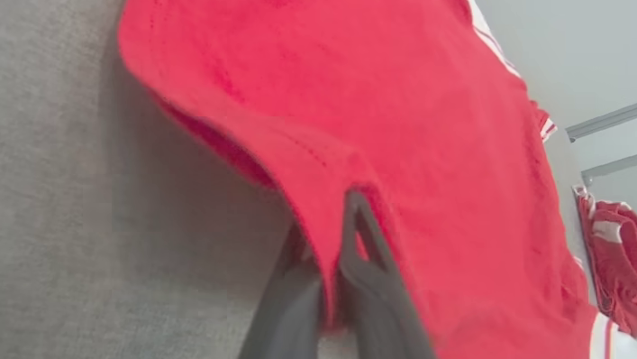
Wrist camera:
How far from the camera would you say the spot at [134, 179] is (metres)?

0.139

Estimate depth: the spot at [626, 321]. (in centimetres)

46.9

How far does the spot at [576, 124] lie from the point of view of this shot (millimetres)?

1207

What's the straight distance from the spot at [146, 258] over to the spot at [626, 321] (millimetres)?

521

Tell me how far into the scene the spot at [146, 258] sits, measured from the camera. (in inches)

5.4

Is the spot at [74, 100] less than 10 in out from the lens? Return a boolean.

true

